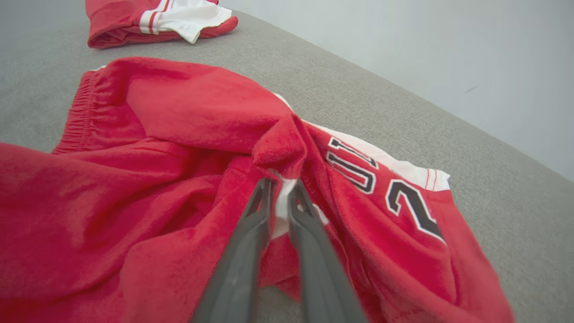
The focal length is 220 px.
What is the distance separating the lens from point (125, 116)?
0.164 m

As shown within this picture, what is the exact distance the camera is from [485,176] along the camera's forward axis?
0.579ft

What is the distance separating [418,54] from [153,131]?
0.484 metres

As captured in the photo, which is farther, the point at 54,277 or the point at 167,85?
the point at 167,85

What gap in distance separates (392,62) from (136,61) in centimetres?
46.6

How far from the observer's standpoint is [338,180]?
109 mm

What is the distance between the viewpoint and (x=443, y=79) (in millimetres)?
408

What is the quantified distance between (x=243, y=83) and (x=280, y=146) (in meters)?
0.078

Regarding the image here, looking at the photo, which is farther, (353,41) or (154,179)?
(353,41)

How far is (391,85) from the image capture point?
0.892 ft

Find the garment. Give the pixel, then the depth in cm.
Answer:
(180, 112), 13.6 cm

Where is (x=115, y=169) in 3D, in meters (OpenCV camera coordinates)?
(-0.095, -0.005, 0.119)

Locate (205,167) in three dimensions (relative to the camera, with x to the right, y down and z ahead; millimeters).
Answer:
(-55, -7, 145)

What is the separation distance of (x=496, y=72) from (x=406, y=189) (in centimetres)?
41.0

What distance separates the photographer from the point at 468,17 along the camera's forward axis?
34.4 cm

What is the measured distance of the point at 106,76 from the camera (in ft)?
0.535

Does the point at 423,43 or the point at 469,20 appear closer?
the point at 469,20

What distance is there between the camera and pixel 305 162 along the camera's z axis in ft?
0.386
